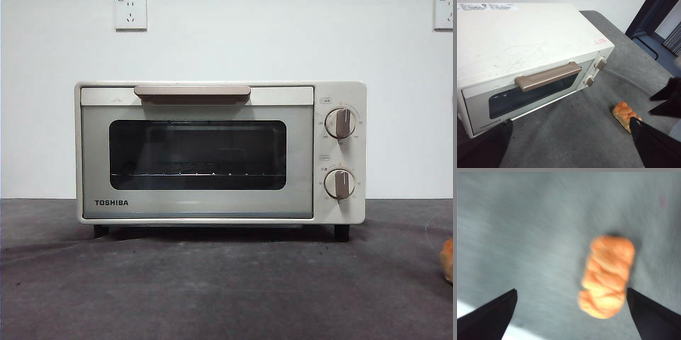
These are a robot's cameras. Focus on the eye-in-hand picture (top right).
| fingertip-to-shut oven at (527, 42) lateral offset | 8.6 cm to the left. |
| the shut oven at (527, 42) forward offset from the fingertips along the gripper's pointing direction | 21.1 cm. |
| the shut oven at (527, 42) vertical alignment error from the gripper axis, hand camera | 3.9 cm up. |
